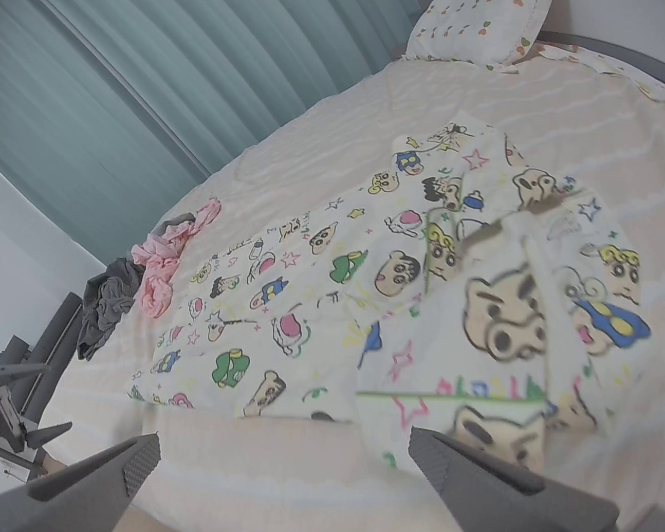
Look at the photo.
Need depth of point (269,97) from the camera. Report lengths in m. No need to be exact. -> About 1.38 m
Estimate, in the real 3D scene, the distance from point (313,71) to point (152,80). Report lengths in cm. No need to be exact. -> About 94 cm
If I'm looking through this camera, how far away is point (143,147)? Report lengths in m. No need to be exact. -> About 1.45 m
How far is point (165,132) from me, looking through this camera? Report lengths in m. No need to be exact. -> About 1.42 m
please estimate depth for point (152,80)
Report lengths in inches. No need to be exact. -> About 47 in
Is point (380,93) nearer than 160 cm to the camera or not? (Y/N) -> Y
